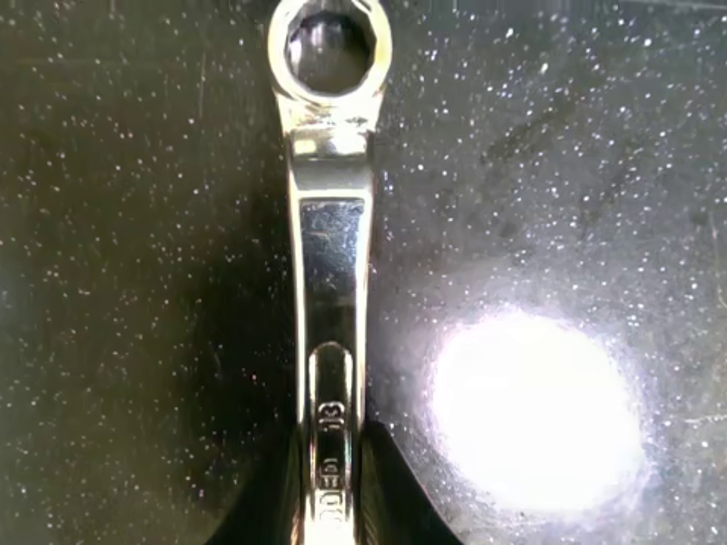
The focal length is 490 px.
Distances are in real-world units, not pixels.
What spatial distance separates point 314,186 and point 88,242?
5.0cm

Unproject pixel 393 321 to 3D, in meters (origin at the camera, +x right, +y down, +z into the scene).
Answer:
(0.006, 0.010, 0.102)

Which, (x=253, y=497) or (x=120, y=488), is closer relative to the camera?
(x=253, y=497)

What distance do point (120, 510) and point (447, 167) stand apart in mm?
100

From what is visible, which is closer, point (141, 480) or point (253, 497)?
point (253, 497)

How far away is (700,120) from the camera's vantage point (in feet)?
0.344

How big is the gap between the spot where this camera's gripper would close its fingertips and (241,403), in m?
0.019

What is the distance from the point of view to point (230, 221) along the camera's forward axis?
97mm

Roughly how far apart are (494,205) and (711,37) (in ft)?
0.176

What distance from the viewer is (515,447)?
107 millimetres

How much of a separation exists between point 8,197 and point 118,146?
2.5 centimetres

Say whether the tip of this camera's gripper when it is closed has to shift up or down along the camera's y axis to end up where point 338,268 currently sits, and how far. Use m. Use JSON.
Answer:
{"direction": "up", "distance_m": 0.037}

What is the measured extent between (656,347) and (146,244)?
0.108 metres

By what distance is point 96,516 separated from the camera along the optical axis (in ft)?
0.326

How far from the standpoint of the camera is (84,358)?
0.316 ft

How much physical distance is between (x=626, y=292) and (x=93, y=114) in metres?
0.114

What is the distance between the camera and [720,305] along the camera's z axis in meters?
0.109

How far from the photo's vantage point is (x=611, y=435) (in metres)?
0.109

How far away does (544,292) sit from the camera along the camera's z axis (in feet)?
0.343

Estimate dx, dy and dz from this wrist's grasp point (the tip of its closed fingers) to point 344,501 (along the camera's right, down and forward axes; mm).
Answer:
(6, 5, -7)

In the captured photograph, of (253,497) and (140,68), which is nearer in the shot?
(253,497)

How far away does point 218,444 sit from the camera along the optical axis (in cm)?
10.1

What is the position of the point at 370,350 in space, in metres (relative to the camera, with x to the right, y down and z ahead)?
(0.001, 0.016, 0.102)

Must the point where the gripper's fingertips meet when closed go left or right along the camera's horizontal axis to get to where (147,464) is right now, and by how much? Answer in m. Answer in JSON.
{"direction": "left", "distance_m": 0.037}

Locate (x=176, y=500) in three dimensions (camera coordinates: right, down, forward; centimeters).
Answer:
(-4.0, 4.9, 10.1)
